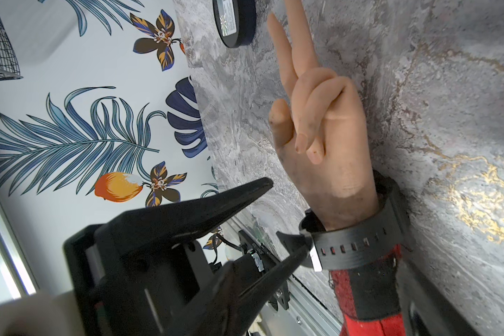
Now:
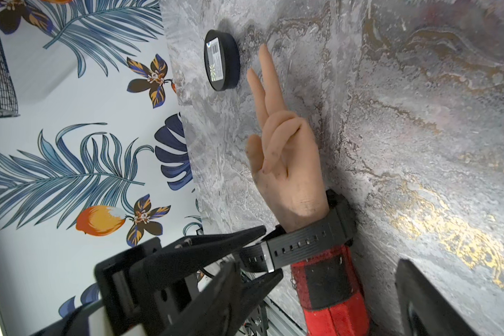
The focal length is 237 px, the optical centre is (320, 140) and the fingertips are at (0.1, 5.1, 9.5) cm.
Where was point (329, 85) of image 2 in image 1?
[381, 32]
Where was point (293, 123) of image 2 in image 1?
[334, 84]
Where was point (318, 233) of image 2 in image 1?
[369, 236]
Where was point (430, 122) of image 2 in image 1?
out of view
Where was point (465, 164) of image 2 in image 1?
out of view
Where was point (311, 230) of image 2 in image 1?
[360, 231]
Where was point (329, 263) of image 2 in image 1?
[379, 266]
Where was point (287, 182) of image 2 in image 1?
[325, 163]
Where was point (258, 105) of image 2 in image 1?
[282, 63]
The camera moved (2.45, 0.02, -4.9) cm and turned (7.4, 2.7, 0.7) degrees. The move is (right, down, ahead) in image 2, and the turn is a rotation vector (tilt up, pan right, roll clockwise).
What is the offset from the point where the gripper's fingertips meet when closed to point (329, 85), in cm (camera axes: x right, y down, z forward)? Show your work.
Match in image 1: (381, 32)
Lens distortion: small
With the camera's turn undone = (381, 32) rotated by (-7.4, -2.7, -0.7) degrees = (366, 67)
Shift in x = 366 − 329 = 37 px
Pixels from centre = 366 − 320 = 46 px
Depth = (focal length × move right − pixels from centre × move ahead) ÷ shift = (237 × 2.45 − 46 × (-4.9)) ÷ 37 = (580.65 − (-225.4)) ÷ 37 = 806.05 ÷ 37 = 21.8 cm
Right of the camera ≈ 0.9 cm
Down from the camera ≈ -4.7 cm
Offset = (right, down, depth) − fingertips = (0.9, -4.7, 21.8) − (0.1, 5.1, 9.5) = (0.8, -9.8, 12.3) cm
Between the fingers? no
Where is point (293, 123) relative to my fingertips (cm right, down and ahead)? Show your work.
Match in image 1: (334, 84)
Lens distortion: small
With the camera's turn undone = (334, 84) rotated by (-7.4, -2.7, -0.7) degrees = (322, 116)
Shift in x = 322 − 293 = 29 px
Pixels from centre = 322 − 320 = 2 px
Depth = (focal length × move right − pixels from centre × move ahead) ÷ shift = (237 × 2.45 − 2 × (-4.9)) ÷ 29 = (580.65 − (-9.8)) ÷ 29 = 590.45 ÷ 29 = 20.4 cm
Right of the camera = (x − centre x) × depth ÷ focal length = (293 − 320) × 20.4 ÷ 237 = -2.3 cm
Down from the camera = (y − centre y) × depth ÷ focal length = (123 − 140) × 20.4 ÷ 237 = -1.5 cm
Offset = (right, down, depth) − fingertips = (-2.3, -1.5, 20.4) − (0.1, 5.1, 9.5) = (-2.4, -6.6, 10.9) cm
Between the fingers? no
